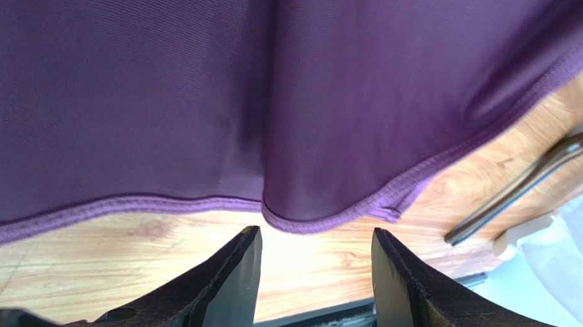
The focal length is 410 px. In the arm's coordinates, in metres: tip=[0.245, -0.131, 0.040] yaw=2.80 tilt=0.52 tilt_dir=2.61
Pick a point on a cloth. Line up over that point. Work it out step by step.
Cloth: at (150, 81)
Where the gripper would land: (309, 225)
Gap right in the image ≈ -0.031 m
Gap up in the image ≈ 0.058 m
Image right, in the arm's axes = (cos(yaw), sin(yaw)) = (cos(2.80), sin(2.80)) = (-0.942, 0.335)
Image up, in the arm's axes = (-sin(yaw), cos(yaw)) = (-0.335, -0.942)
Move = gap right · image right + gap up · image up = -0.031 · (-0.942, 0.335) + 0.058 · (-0.335, -0.942) = (0.010, -0.065) m
Target = tip + move = (0.245, -0.131) + (0.010, -0.065) = (0.255, -0.196) m
Length of the move = √(0.010² + (-0.065)²) = 0.066 m
Lined up to begin with (within 0.02 m)? 0.066 ≥ 0.02, so no
